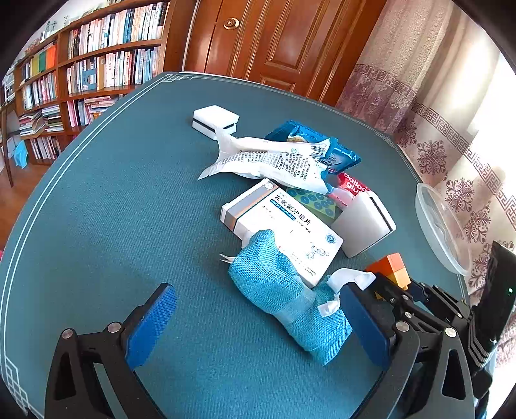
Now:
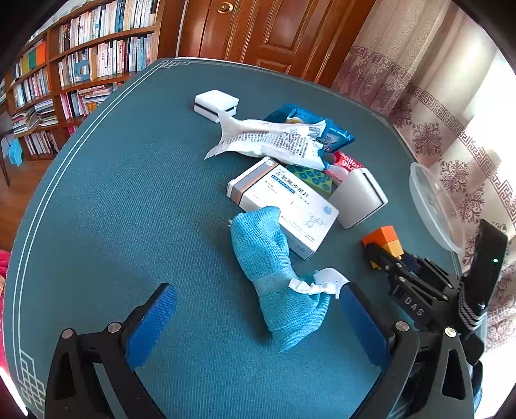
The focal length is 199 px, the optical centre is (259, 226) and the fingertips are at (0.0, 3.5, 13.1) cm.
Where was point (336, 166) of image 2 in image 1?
[341, 189]
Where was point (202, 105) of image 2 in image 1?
[200, 121]
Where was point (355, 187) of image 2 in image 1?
[361, 212]
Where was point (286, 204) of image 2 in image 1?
[285, 233]
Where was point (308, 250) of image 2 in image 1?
[309, 284]
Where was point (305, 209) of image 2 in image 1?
[306, 237]
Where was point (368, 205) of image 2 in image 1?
[375, 231]
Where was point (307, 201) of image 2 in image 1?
[308, 229]
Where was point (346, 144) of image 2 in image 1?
[351, 165]
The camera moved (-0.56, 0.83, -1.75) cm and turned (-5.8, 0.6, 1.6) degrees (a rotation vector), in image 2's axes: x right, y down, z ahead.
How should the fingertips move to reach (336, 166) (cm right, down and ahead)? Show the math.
Same point in image 1: (341, 189)
Lens distortion: small
With the camera's turn undone = (341, 189) rotated by (5.8, -0.6, -1.6) degrees = (339, 166)
Parallax in x = 339 − 336 = 3 px, too small to triangulate
Depth ≈ 23.1 cm
Right of the camera ≈ 9.8 cm
Down from the camera ≈ -7.7 cm
From the fingertips = (right, down, depth) − fingertips = (9.8, -7.7, 23.1) − (0.0, 3.5, 13.1) = (9.8, -11.2, 10.0) cm
If I closed now, would that point be between the fingertips? no
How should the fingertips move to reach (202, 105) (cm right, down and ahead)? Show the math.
Same point in image 1: (200, 121)
Lens distortion: too large to triangulate
Depth ≈ 23.9 cm
Right of the camera ≈ -8.2 cm
Down from the camera ≈ -17.4 cm
From the fingertips = (right, down, depth) − fingertips = (-8.2, -17.4, 23.9) − (0.0, 3.5, 13.1) = (-8.2, -20.9, 10.8) cm
If I closed now, would that point be between the fingertips? no
